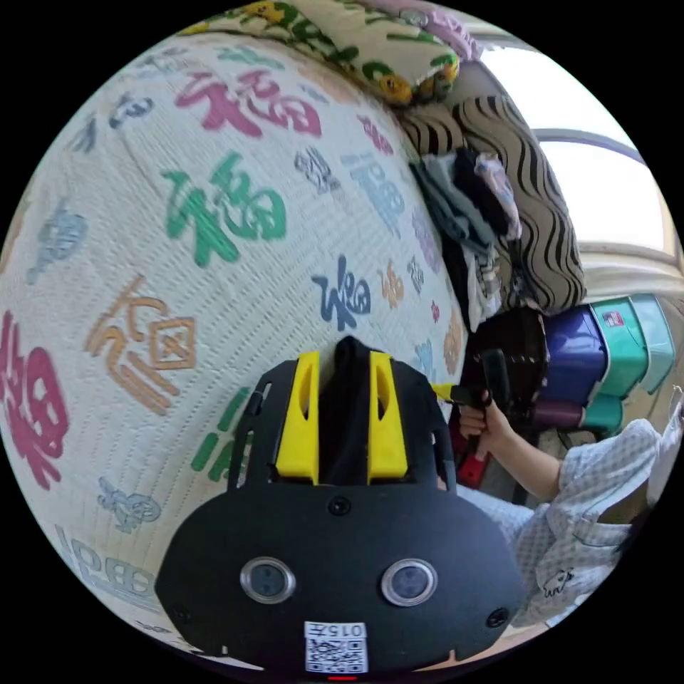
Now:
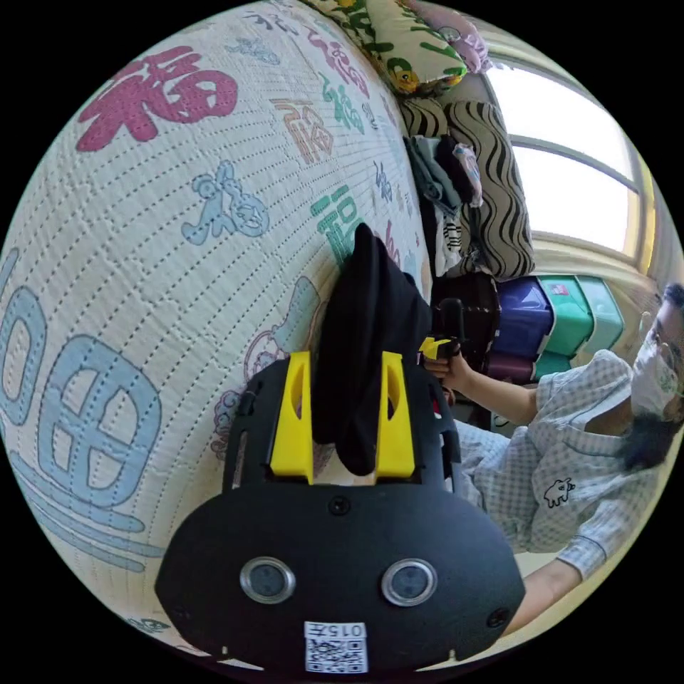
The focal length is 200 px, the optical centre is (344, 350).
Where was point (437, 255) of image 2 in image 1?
[471, 305]
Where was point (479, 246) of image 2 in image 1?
[523, 274]
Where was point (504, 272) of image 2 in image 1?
[553, 305]
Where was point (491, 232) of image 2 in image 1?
[535, 259]
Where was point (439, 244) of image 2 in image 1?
[473, 291]
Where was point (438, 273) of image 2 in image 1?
[473, 327]
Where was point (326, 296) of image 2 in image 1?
hidden
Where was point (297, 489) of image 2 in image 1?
on the gripper
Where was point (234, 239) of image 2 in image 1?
[149, 524]
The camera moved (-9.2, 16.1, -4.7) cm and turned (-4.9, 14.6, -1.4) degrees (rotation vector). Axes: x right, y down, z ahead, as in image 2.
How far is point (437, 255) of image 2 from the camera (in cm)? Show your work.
Match in image 1: (471, 305)
Lens distortion: too large to triangulate
Estimated depth ≈ 58.2 cm
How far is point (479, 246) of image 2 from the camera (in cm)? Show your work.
Match in image 1: (523, 274)
Lens distortion: too large to triangulate
Estimated depth ≈ 73.2 cm
